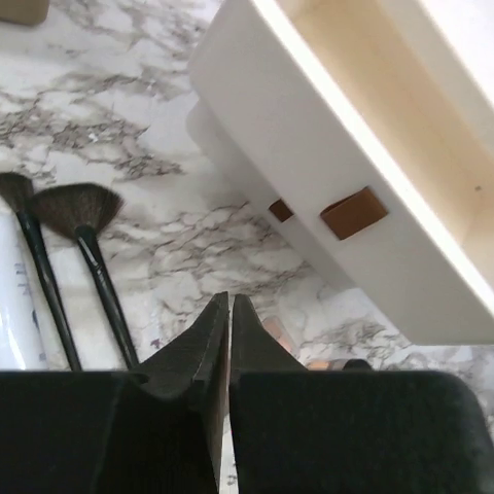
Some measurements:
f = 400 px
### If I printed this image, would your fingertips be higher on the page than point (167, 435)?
Yes.

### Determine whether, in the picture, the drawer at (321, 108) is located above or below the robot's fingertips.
The drawer at (321, 108) appears above the robot's fingertips in the picture.

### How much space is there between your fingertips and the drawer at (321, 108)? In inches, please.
Estimated at 4.7 inches.

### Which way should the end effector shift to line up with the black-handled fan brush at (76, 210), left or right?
Left, that's it.

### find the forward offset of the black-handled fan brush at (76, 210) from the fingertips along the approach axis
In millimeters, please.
The black-handled fan brush at (76, 210) is 163 millimeters ahead.

